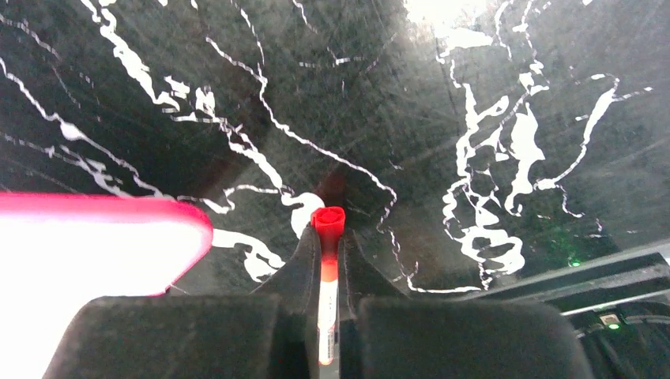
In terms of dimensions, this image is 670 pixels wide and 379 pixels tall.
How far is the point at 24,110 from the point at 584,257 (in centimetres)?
24.2

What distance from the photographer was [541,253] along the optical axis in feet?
0.538

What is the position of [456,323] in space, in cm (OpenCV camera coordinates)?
(1.2, 1.2, 3.3)

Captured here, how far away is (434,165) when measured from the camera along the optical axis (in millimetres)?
130

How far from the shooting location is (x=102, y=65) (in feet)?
0.346

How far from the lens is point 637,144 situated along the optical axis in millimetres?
122

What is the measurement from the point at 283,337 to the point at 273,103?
0.088 metres

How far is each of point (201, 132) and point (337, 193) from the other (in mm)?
56

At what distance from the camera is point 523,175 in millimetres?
132

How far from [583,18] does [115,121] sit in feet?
0.493

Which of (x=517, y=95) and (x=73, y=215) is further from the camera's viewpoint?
(x=517, y=95)

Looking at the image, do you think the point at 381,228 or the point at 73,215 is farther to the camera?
the point at 381,228

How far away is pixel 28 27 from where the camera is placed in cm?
9.8

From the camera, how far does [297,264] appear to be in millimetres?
100

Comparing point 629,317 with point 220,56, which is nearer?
point 220,56

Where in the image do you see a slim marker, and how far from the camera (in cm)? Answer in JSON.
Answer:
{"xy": [328, 217], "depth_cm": 13.6}

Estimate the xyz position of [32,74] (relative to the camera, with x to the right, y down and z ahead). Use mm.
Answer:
(-96, -38, 108)

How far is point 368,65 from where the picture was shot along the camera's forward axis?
0.104 m
